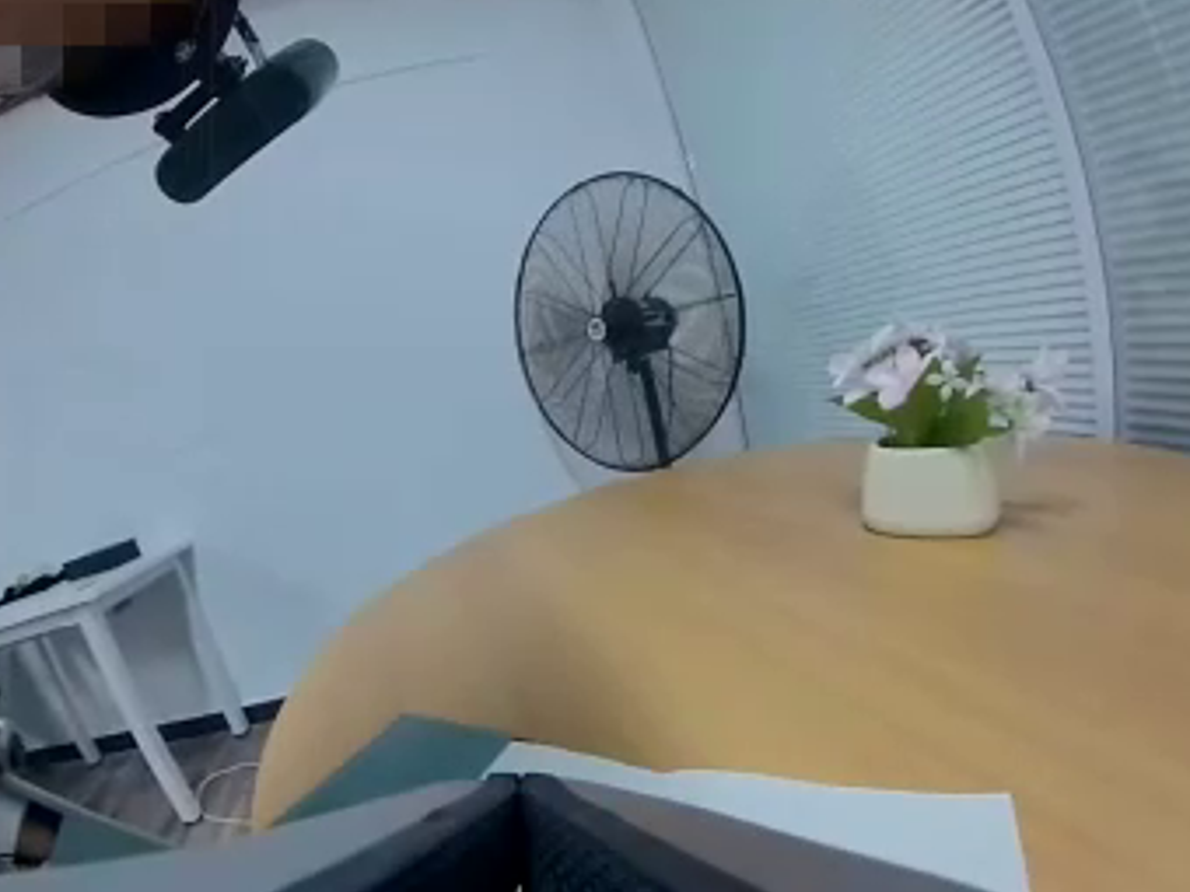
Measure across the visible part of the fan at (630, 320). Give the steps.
Actual size ≈ 57.6 cm
Edge pixels: (520, 333), (739, 309)
Size in pixels = sqrt((739 - 520)^2 + (333 - 309)^2) = 220 px
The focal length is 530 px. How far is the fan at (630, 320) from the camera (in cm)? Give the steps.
Distance from the camera = focal length * actual size / size in pixels = 530 * 57.6 / 220 = 138.8 cm
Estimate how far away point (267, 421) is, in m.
1.665
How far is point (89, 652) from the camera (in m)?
1.707
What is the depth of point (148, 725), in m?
1.288
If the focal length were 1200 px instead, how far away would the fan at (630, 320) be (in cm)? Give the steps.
Distance from the camera = focal length * actual size / size in pixels = 1200 * 57.6 / 220 = 314.2 cm
